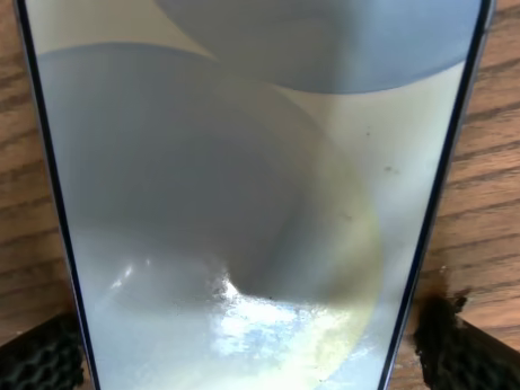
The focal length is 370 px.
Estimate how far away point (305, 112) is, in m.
0.064
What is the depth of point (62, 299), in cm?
9.2
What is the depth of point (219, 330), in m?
0.085
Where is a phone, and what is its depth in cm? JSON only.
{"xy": [250, 118], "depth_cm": 6.5}
